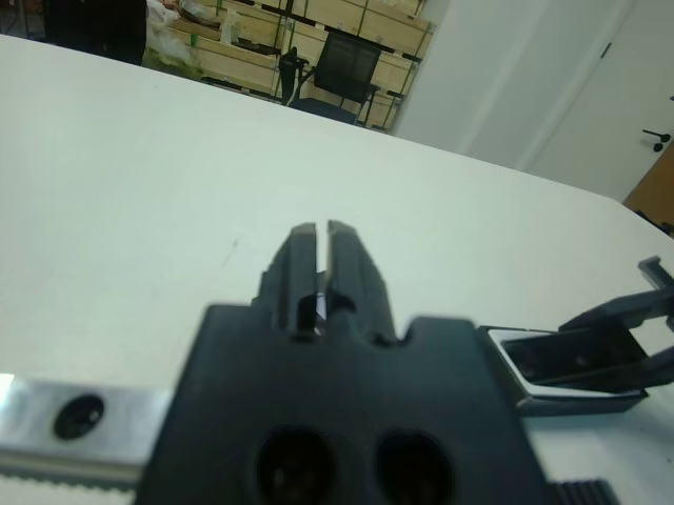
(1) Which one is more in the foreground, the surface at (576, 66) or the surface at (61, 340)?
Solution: The surface at (61, 340).
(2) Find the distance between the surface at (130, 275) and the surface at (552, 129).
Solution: 3.20 meters.
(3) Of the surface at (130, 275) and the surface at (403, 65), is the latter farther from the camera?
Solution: Yep.
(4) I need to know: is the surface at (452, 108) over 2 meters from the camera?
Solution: Yep.
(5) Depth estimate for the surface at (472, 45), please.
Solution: 2.32 meters.
